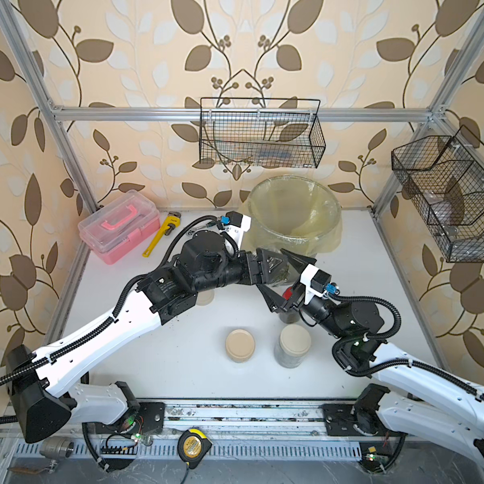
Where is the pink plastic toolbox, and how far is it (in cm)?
(113, 231), 101.4 cm
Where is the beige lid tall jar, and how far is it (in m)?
(294, 340), 0.760 m
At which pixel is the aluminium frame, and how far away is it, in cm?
(232, 430), 75.2 cm
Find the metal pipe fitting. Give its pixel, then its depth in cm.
(55, 448), 68.2 cm
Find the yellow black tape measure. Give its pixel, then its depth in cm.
(192, 445), 69.6 cm
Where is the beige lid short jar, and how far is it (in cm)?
(240, 346), 81.1 cm
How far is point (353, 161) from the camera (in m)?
1.09
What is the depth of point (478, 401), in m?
0.44
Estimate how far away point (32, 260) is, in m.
0.88
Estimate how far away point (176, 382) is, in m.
0.83
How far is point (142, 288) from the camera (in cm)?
49.5
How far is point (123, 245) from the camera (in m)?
1.03
